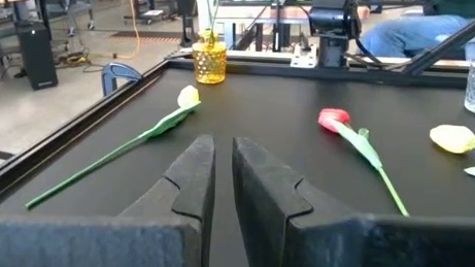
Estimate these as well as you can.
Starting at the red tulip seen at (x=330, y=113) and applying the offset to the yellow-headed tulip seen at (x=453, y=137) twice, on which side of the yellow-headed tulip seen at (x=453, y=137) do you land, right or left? Right.
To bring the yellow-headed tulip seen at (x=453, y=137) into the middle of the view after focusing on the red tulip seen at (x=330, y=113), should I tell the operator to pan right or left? Right.
